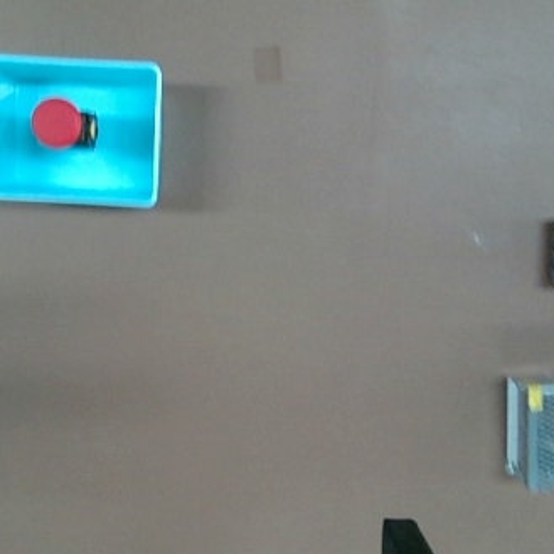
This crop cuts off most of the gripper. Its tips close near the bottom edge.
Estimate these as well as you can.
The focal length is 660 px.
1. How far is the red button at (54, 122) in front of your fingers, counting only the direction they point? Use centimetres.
around 35.4 centimetres
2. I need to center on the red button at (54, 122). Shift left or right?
left
